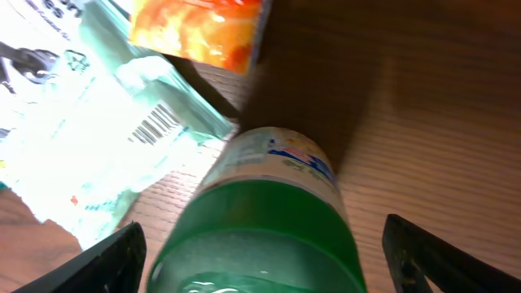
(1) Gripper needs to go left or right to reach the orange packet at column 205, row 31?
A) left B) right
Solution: A)
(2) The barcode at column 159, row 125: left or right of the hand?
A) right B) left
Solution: B)
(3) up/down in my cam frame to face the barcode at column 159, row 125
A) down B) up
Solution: B)
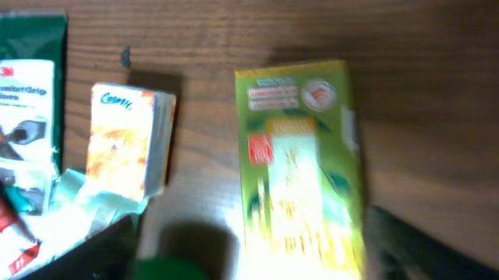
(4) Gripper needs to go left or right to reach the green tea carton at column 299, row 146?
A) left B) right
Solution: B)
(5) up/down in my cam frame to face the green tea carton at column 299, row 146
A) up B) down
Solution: A)
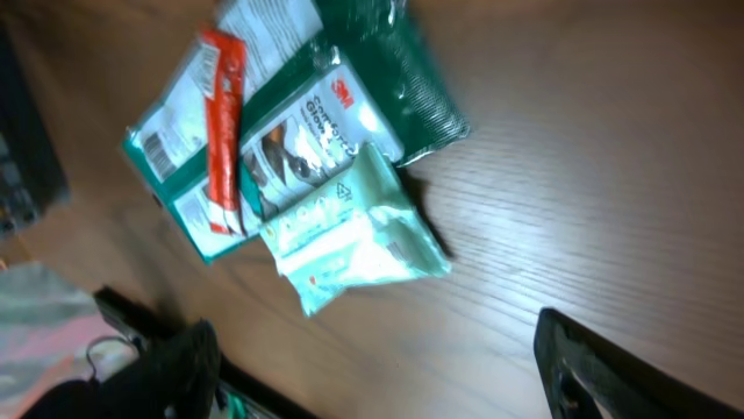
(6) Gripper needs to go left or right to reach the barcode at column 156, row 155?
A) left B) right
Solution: A)
